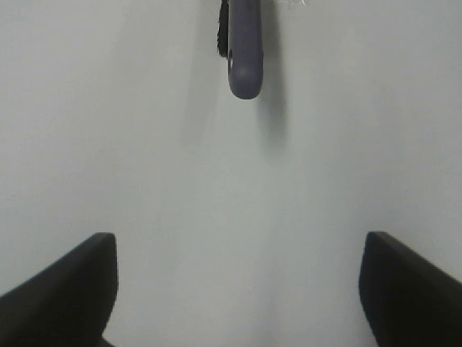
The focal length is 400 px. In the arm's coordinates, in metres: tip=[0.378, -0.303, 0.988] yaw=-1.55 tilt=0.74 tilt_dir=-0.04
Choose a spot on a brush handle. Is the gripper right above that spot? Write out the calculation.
Brush handle: at (245, 25)
Going straight down, the gripper lands at: (216, 296)
Error right in the picture: about 0.016 m
Error up in the picture: about 0.203 m
Picture right, in the arm's axes = (cos(yaw), sin(yaw)) = (cos(-1.55), sin(-1.55)) = (0.021, -1.000)
Picture up, in the arm's axes = (-sin(yaw), cos(yaw)) = (1.000, 0.021)
Move = error right * picture right + error up * picture up = 0.016 * (0.021, -1.000) + 0.203 * (1.000, 0.021) = (0.203, -0.012) m
Goal = tip + move = (0.378, -0.303) + (0.203, -0.012) = (0.581, -0.315) m
Length of the move = sqrt(0.203^2 + (-0.012)^2) = 0.203 m
Lined up (within 0.02 m)? 0.203 >= 0.02, so no
